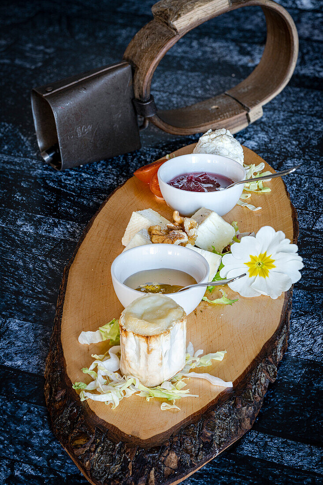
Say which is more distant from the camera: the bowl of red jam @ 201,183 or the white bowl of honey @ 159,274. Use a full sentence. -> Of the bowl of red jam @ 201,183 and the white bowl of honey @ 159,274, the more distant from the viewpoint is the bowl of red jam.
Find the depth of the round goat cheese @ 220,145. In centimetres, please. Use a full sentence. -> The round goat cheese @ 220,145 sits 83.8 centimetres from the camera.
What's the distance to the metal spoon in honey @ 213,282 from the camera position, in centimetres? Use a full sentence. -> In camera coordinates, the metal spoon in honey @ 213,282 has a depth of 63.6 centimetres.
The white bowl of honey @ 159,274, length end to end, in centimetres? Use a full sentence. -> Based on the photo, the length of the white bowl of honey @ 159,274 is estimated at 8.4 centimetres.
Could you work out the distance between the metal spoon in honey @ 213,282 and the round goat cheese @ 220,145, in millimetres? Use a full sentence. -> The segment joining the metal spoon in honey @ 213,282 and the round goat cheese @ 220,145 has a length of 247 millimetres.
